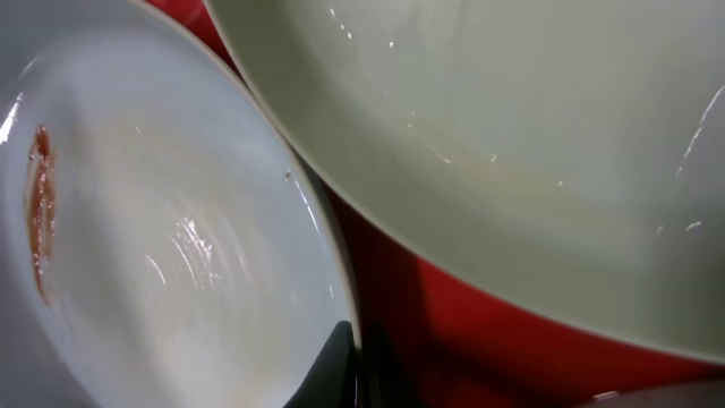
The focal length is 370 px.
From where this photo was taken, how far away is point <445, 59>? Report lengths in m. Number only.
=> 0.080
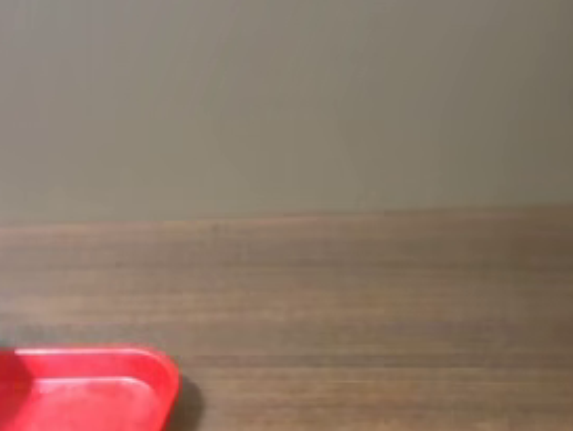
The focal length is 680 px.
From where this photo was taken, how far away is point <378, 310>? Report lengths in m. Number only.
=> 0.468
